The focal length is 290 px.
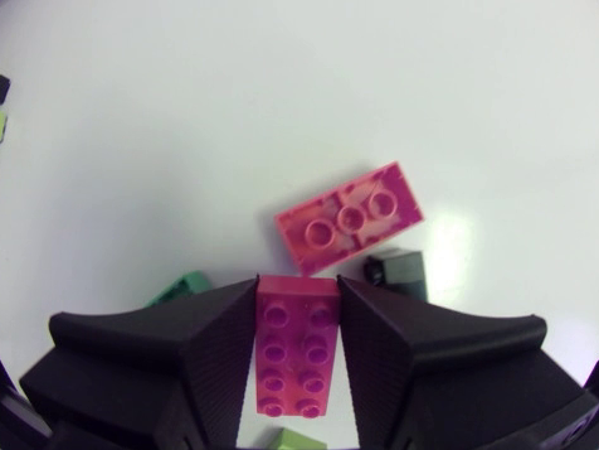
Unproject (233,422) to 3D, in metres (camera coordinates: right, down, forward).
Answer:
(-0.021, 0.064, 0.075)

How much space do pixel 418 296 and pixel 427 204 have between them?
56 millimetres

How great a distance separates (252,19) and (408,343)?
0.200m

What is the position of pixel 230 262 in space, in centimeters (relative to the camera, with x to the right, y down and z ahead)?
(-3.7, 2.0, 15.1)

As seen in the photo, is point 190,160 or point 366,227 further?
point 190,160

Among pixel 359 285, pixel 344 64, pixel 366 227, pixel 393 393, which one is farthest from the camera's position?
pixel 344 64

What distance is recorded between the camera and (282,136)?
0.497 ft

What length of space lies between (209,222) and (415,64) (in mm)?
157

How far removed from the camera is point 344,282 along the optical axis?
10.2 centimetres

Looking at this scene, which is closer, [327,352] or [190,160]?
[327,352]

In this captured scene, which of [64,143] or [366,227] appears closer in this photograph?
[366,227]

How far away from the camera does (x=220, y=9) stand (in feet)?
0.516

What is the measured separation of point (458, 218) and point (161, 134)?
183 millimetres

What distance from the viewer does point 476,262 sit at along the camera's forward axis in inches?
5.66

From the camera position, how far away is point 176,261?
0.500ft

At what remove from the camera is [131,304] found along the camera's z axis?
15.3cm

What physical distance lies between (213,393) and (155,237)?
12.0cm

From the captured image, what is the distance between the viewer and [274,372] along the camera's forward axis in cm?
10.8

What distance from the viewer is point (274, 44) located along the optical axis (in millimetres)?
154

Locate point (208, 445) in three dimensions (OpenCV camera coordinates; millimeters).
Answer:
(-22, 53, 51)

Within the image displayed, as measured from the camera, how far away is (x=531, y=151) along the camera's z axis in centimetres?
14.3

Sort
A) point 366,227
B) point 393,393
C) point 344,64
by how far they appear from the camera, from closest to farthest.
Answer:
point 393,393
point 366,227
point 344,64

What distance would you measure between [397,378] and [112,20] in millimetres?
301
